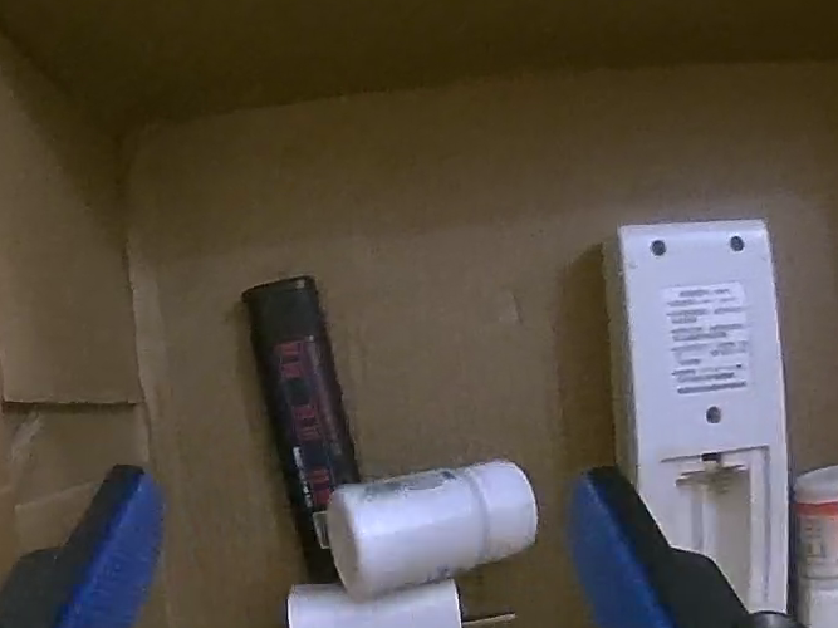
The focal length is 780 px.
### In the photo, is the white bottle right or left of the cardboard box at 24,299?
right

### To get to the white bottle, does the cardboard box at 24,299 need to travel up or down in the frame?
down

